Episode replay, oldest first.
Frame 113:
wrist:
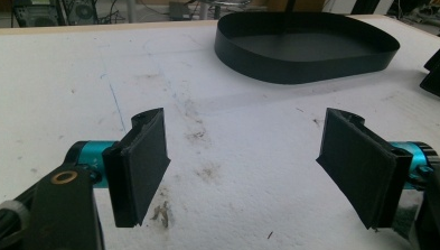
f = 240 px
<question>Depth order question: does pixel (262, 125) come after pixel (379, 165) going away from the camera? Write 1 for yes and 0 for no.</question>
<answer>1</answer>
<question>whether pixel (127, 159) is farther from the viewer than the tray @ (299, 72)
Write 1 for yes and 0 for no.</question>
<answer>0</answer>
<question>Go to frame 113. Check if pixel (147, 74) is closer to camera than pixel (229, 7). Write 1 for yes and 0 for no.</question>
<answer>1</answer>
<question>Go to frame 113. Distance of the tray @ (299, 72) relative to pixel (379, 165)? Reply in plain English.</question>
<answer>From pixel (379, 165) to the tray @ (299, 72) it is 219mm.</answer>
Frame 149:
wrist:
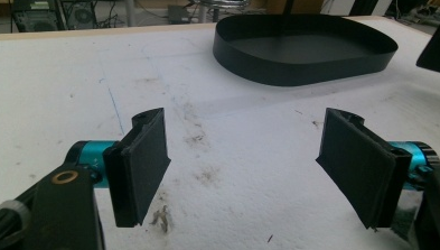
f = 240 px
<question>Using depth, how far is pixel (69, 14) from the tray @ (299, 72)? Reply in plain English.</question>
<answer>The segment joining pixel (69, 14) and the tray @ (299, 72) has a length of 1479mm.</answer>
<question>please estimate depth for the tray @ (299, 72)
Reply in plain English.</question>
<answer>From where the picture was taken, the tray @ (299, 72) is about 275mm away.</answer>
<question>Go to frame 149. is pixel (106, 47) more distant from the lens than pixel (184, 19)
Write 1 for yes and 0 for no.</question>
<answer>0</answer>
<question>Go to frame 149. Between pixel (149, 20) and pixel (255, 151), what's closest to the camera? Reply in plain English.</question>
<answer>Between pixel (149, 20) and pixel (255, 151), the one closer to the camera is pixel (255, 151).</answer>
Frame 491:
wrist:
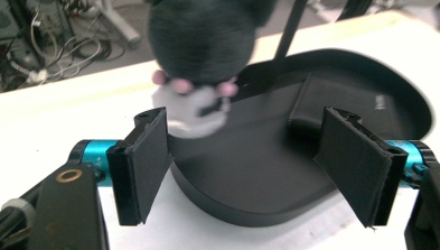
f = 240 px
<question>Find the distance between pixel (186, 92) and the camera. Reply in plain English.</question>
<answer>Pixel (186, 92) lies at roughly 161mm from the camera.</answer>
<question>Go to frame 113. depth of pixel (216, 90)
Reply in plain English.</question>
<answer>The depth of pixel (216, 90) is 258mm.</answer>
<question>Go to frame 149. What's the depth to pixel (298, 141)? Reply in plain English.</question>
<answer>The depth of pixel (298, 141) is 217mm.</answer>
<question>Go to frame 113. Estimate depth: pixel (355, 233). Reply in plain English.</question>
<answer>The estimated depth of pixel (355, 233) from the camera is 157mm.</answer>
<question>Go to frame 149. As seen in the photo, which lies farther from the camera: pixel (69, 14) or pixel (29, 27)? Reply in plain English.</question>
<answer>Of pixel (69, 14) and pixel (29, 27), the more remote from the camera is pixel (69, 14).</answer>
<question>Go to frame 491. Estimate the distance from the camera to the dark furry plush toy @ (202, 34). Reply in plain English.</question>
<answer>The dark furry plush toy @ (202, 34) sits 139mm from the camera.</answer>
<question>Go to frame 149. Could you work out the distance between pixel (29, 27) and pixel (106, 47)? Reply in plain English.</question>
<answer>The straight-line distance between pixel (29, 27) and pixel (106, 47) is 1150mm.</answer>
